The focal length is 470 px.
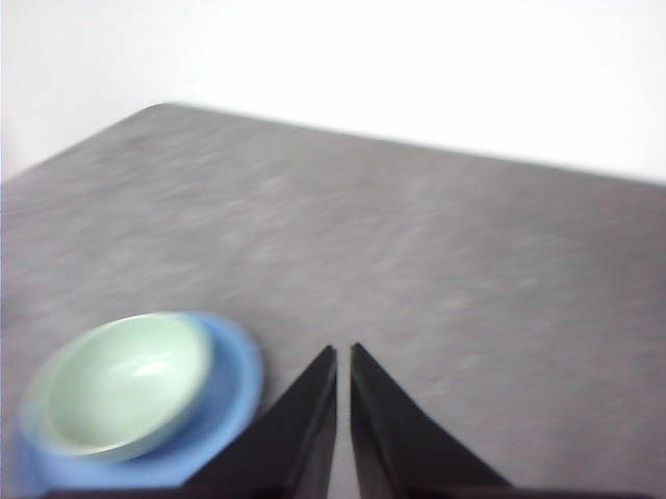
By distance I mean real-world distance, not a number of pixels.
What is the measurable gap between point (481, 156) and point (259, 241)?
388mm

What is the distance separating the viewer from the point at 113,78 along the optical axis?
1.034m

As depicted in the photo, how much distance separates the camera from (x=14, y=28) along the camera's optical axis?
3.564 feet

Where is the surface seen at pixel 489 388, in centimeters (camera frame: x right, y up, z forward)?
(13.6, -12.9, 43.3)

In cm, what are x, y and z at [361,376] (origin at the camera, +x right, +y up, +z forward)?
(0.4, -2.8, 10.2)

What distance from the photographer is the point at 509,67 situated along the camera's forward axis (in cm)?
67.2

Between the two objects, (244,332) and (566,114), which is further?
(566,114)

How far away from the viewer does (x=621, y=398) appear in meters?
0.418

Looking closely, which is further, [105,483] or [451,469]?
[105,483]

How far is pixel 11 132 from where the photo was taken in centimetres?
132.9

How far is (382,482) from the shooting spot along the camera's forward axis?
0.261 ft

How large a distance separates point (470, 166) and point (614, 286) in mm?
291

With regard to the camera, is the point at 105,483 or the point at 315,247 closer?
the point at 105,483

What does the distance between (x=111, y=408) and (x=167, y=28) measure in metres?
0.751

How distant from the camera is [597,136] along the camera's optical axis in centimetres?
67.4

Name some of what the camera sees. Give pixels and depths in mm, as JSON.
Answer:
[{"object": "blue plate", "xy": [231, 395], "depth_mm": 434}, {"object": "green bowl", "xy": [126, 384], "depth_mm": 441}]

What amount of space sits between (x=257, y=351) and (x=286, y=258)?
0.148m

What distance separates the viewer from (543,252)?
576 millimetres
